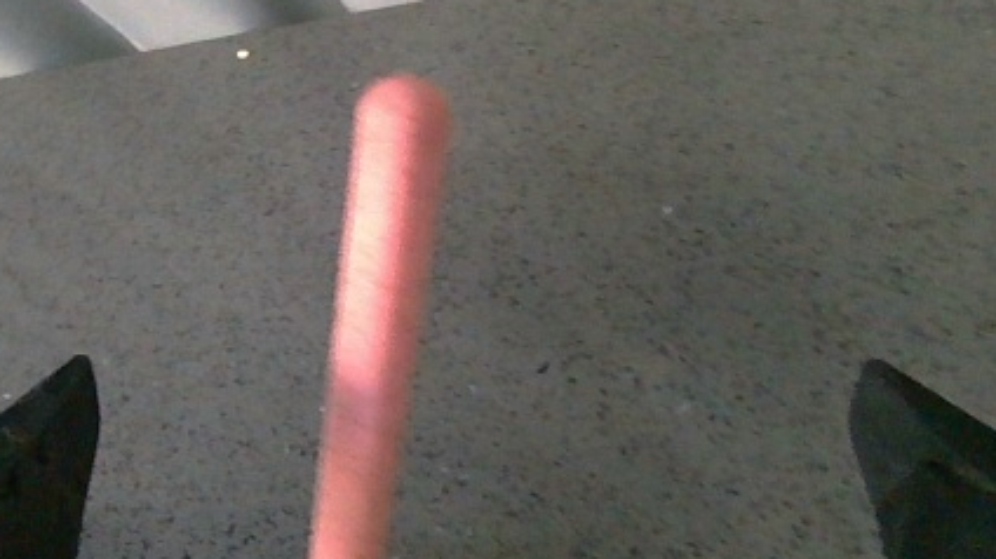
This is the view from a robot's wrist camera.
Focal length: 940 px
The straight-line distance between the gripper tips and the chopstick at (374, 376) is 0.8 centimetres.
